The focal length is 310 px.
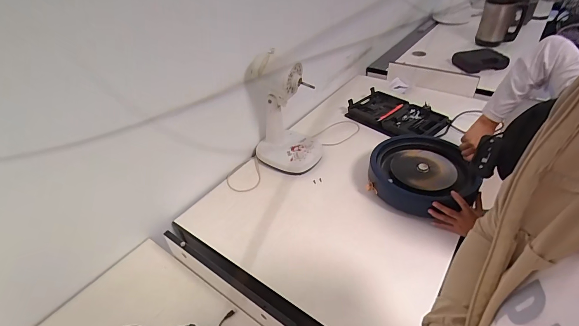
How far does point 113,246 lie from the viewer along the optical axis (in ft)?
3.001

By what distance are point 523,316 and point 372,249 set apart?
2.036 feet

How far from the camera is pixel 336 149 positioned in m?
1.164

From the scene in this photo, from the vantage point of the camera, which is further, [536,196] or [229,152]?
[229,152]

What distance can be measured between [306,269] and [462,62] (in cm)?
128.8

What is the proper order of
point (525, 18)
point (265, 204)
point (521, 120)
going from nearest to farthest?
point (521, 120), point (265, 204), point (525, 18)

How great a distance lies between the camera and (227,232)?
0.859 m

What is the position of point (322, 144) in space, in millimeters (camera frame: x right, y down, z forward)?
(129, -71, 1191)

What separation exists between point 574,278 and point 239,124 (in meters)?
1.004

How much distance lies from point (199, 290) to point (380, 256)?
467 mm

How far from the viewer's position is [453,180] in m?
0.873

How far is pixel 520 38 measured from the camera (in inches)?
69.28

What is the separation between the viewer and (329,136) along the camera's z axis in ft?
4.091

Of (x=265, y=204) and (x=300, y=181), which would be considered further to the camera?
(x=300, y=181)

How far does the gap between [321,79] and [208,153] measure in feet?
1.989

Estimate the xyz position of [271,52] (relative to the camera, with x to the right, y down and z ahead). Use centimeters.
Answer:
(-5.5, -33.6, 93.4)

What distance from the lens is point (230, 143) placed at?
1.189 metres

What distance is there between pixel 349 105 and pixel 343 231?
65.1cm

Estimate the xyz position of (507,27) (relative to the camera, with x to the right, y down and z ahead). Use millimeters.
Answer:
(1209, -751, 1705)

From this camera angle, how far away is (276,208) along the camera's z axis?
92.1cm

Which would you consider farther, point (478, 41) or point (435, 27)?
point (435, 27)

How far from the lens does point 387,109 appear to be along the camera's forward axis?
136.7cm

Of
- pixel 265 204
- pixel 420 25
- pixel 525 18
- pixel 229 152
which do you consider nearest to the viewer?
pixel 265 204
